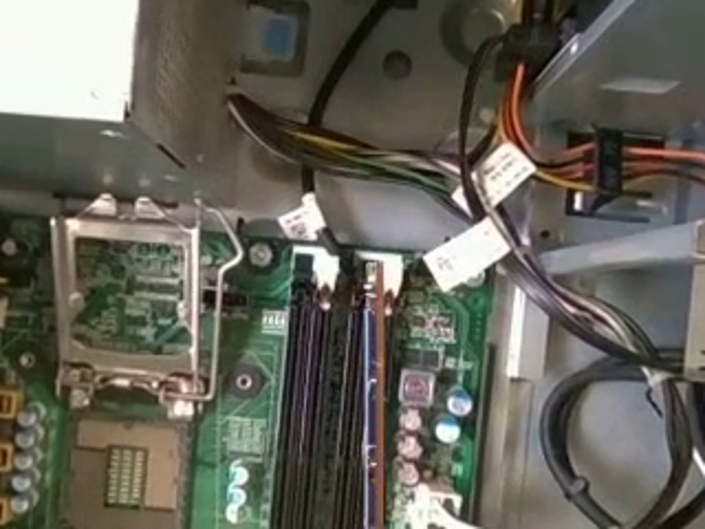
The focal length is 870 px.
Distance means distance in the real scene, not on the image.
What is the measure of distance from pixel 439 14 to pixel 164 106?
6.05 inches

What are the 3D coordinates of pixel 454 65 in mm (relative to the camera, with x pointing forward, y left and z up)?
(310, -35, 69)

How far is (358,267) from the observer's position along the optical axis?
0.29 meters

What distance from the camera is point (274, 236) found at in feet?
1.00

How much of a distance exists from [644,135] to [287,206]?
123 millimetres

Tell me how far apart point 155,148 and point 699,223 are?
0.11 meters

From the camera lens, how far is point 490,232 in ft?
0.88

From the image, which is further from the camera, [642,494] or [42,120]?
[642,494]

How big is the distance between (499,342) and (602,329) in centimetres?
4.6

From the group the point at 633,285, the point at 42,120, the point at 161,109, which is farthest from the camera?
the point at 633,285

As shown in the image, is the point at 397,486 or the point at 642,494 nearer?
the point at 397,486

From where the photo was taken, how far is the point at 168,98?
0.19 metres

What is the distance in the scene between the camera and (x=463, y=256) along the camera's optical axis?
0.27 metres

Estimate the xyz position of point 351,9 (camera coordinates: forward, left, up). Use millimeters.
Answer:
(310, 1, 88)

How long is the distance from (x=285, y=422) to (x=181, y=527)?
52 millimetres

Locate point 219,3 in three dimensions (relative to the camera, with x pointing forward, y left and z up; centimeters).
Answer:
(24.6, 3.7, 7.3)

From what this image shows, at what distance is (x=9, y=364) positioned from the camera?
0.29m

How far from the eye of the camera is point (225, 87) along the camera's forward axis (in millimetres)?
275

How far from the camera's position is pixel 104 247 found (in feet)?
0.97

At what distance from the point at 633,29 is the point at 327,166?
12.1cm

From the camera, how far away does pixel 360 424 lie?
0.29 m

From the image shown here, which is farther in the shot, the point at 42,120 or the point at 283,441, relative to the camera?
the point at 283,441

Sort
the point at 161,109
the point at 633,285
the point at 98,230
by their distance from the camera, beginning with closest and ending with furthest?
the point at 161,109 < the point at 98,230 < the point at 633,285
